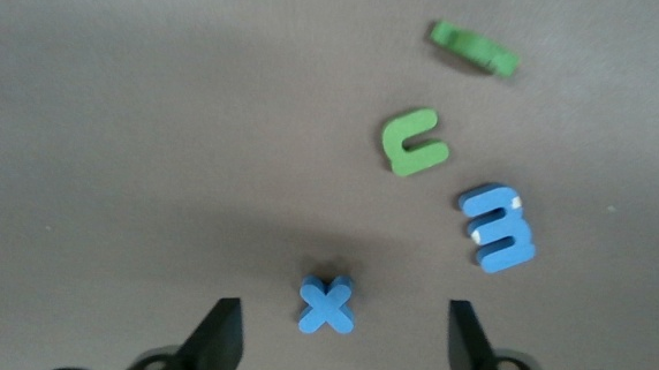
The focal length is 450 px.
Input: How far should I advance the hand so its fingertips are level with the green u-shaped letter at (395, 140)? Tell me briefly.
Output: 0.7 inches ahead.
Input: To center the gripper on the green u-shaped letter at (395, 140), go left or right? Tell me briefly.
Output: Should be right.
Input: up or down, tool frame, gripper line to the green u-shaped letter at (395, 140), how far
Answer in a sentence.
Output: Jog 2.8 inches up.
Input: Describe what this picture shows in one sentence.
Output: Two green pieces and two blue pieces, some shaped like letters, lie scattered on a plain grey-brown surface, with the dark fingers of a gripper showing at the bottom edge.
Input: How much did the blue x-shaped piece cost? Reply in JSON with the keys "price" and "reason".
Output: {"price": null, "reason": "The photo can't show what the piece cost."}
